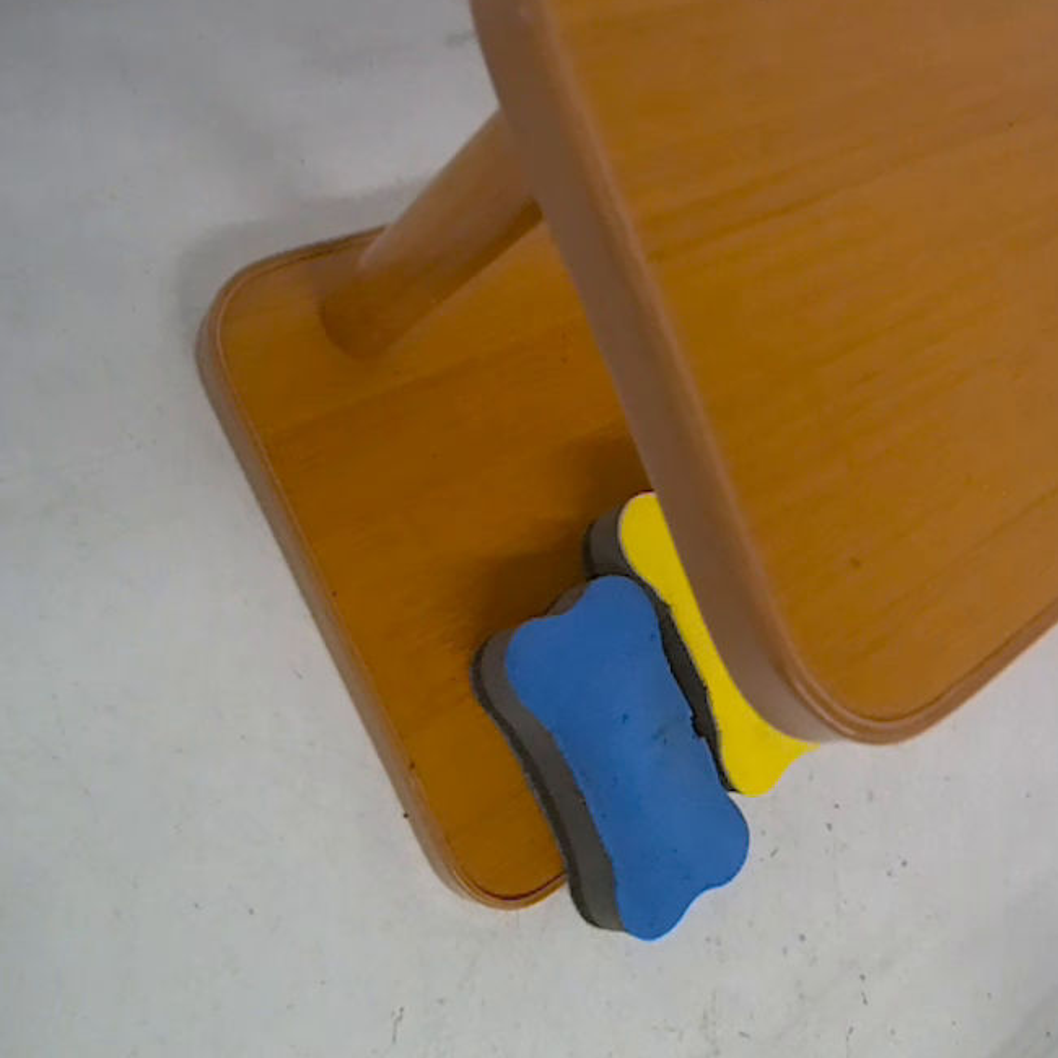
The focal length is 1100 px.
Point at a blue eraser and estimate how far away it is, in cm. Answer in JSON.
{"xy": [578, 686], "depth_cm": 23.0}
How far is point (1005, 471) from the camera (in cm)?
13.7
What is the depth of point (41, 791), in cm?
19.7
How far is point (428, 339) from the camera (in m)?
0.239
